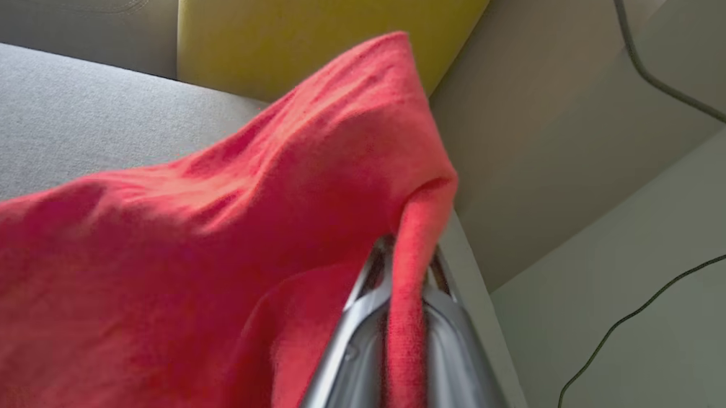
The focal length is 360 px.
the surface at column 158, row 31 distance from viewpoint = 441 millimetres
sensor-to-surface at column 611, row 196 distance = 453 millimetres
viewer distance to the surface at column 344, row 8 = 363 millimetres
shallower of the surface at column 229, row 20 and the surface at column 45, row 83 = the surface at column 45, row 83
the surface at column 563, row 115 camera range = 310 millimetres
the surface at column 715, row 56 depth (from camera) = 288 millimetres
point-to-point distance the surface at column 45, row 83–the surface at column 158, row 31 = 215 millimetres
